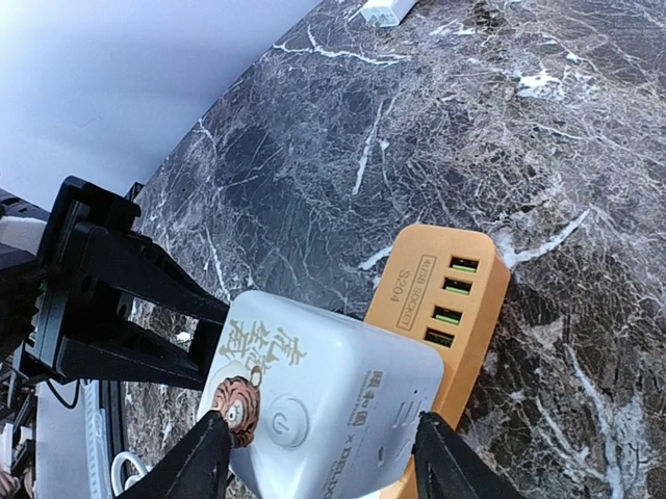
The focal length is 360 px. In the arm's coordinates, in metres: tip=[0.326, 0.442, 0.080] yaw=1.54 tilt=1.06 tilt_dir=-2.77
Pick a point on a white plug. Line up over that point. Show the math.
White plug: at (380, 12)
Where the gripper would land: (324, 431)
Error right in the image ~ 0.022 m
Error up in the image ~ 0.337 m
Image right, in the arm's axes = (cos(yaw), sin(yaw)) = (cos(1.54), sin(1.54)) = (0.031, 1.000)
Image up, in the arm's axes = (-sin(yaw), cos(yaw)) = (-1.000, 0.031)
Move = error right * image right + error up * image up = 0.022 * (0.031, 1.000) + 0.337 * (-1.000, 0.031) = (-0.336, 0.032) m
Goal = tip + move = (0.326, 0.442) + (-0.336, 0.032) = (-0.010, 0.474) m
Length of the move = sqrt((-0.336)**2 + 0.032**2) = 0.338 m
Lined up before moving (within 0.02 m)? 0.338 >= 0.02, so no
